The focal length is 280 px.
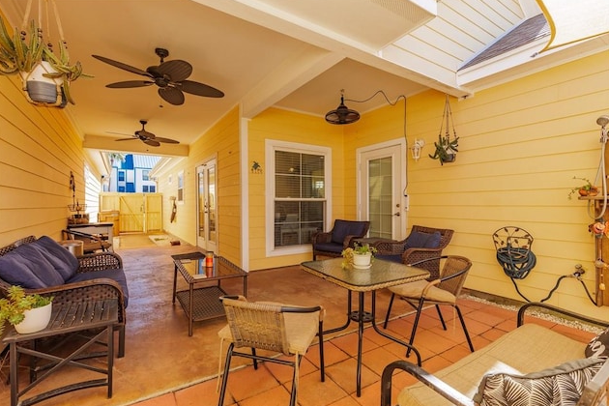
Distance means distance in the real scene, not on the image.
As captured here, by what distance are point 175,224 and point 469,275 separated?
9096 mm

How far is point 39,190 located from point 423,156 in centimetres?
487

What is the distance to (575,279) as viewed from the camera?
108 inches

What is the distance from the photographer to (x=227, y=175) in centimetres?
528

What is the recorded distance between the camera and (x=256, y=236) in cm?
479

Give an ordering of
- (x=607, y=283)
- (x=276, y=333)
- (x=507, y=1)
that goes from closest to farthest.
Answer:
(x=276, y=333)
(x=607, y=283)
(x=507, y=1)

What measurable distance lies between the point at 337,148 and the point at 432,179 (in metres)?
2.13

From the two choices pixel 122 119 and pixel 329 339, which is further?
pixel 122 119

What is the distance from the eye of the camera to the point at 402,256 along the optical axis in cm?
331

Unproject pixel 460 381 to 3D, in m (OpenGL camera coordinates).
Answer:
(0.67, -0.77, -1.23)

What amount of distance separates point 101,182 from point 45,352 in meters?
13.2

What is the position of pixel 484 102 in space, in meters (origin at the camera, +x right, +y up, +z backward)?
(2.18, 1.21, -3.42)

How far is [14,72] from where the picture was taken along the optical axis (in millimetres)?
1603

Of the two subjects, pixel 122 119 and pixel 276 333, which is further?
pixel 122 119

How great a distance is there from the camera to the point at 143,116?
17.7 feet

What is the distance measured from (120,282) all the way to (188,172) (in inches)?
239

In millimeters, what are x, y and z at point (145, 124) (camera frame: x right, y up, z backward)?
(-3249, 1610, -5748)

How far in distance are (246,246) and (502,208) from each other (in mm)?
3570

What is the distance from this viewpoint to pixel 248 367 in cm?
202

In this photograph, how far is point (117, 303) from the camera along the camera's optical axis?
6.77 ft

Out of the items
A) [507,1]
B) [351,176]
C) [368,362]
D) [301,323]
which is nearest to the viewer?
[301,323]

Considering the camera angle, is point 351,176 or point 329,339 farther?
point 351,176

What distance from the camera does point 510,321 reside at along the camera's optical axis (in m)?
2.81
